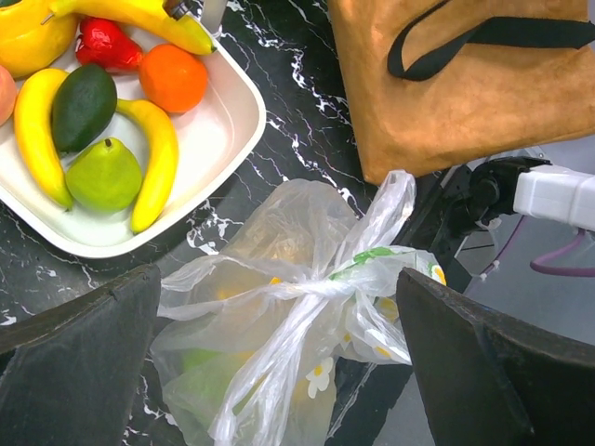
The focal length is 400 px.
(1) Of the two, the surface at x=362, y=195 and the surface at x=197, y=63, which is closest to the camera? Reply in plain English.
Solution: It's the surface at x=197, y=63.
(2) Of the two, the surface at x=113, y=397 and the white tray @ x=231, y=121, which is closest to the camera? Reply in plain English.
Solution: It's the surface at x=113, y=397.
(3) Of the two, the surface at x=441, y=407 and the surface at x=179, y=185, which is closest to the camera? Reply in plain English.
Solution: It's the surface at x=441, y=407.
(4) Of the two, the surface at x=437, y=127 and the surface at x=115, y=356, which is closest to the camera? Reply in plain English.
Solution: It's the surface at x=115, y=356.
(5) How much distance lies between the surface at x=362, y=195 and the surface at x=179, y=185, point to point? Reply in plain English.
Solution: About 257 mm apart.
